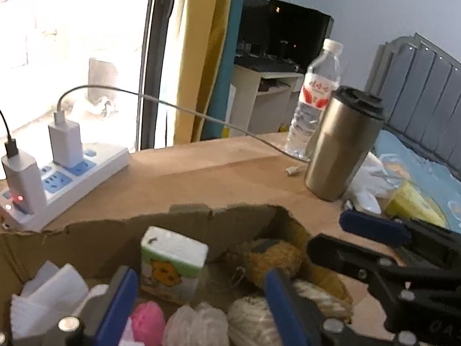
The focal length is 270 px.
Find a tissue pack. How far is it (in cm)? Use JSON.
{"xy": [172, 263], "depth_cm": 18.6}
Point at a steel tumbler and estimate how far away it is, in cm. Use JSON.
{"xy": [343, 148], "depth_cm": 31.7}
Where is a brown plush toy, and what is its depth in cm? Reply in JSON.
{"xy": [272, 261], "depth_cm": 20.6}
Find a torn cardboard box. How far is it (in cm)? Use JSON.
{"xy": [97, 235], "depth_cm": 19.6}
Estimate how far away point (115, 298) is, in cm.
8.8
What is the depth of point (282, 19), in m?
1.39
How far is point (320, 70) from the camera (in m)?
0.36
